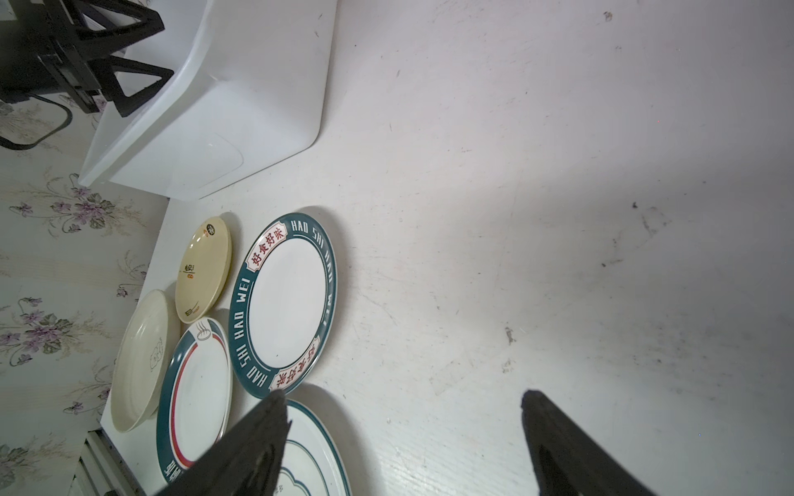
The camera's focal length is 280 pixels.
For the next grasp on the green-rimmed plate at pixel column 285, row 286, shift left or shift right? Tell me briefly.
left

how far till the fingertips are even with the green-rimmed plate at pixel column 285, row 286
Tell me briefly.
That'd be 20cm.

